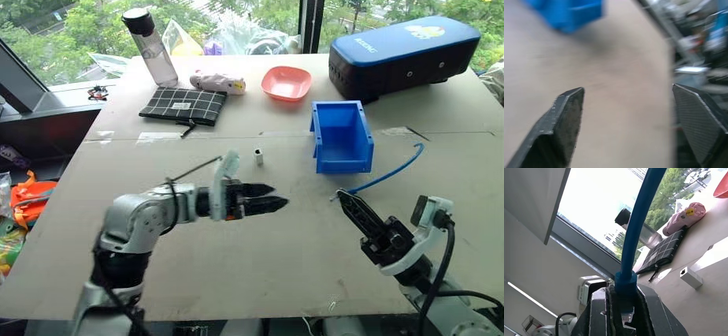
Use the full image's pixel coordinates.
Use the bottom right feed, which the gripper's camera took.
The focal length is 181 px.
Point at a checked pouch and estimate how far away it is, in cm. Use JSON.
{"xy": [664, 252], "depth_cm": 51.7}
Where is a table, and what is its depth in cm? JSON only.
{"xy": [714, 313], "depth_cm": 23.5}
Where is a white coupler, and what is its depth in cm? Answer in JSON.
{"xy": [690, 277], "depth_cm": 29.7}
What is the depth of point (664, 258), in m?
0.495
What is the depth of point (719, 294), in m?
0.248
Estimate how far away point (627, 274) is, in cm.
8.1
